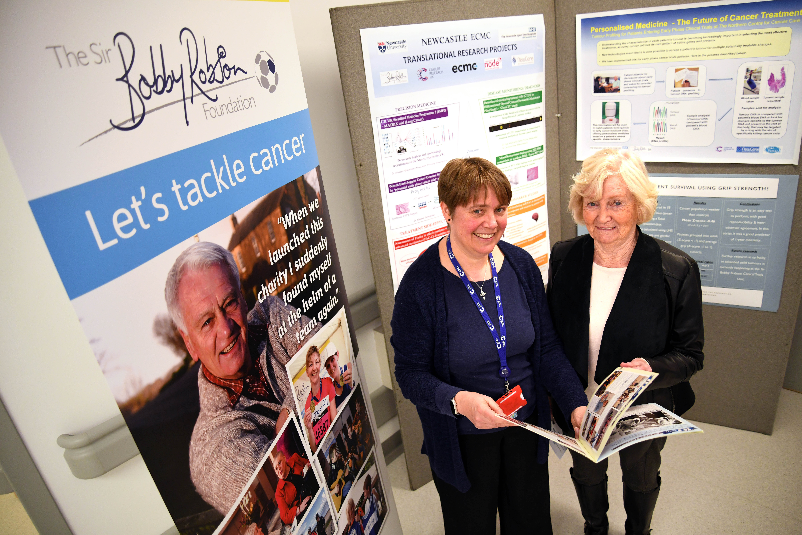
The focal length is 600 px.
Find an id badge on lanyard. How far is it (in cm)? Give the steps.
Location: (492, 330)
Endpoints: (449, 235), (516, 415)
Apparent span = sqrt((516 - 449)^2 + (415 - 235)^2) = 192 px
Physical span ≈ 43.9 cm
Depth = focal length * physical span / apparent span = 600 * 43.9 / 192 = 137.2 cm
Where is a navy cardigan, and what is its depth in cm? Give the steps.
Location: (433, 357)
Endpoints: (421, 256), (541, 463)
Apparent span = sqrt((541 - 421)^2 + (463 - 256)^2) = 239 px
Physical span ≈ 56.1 cm
Depth = focal length * physical span / apparent span = 600 * 56.1 / 239 = 140.8 cm
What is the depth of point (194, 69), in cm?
99.7
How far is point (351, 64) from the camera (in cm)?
165.4
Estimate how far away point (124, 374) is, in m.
0.872
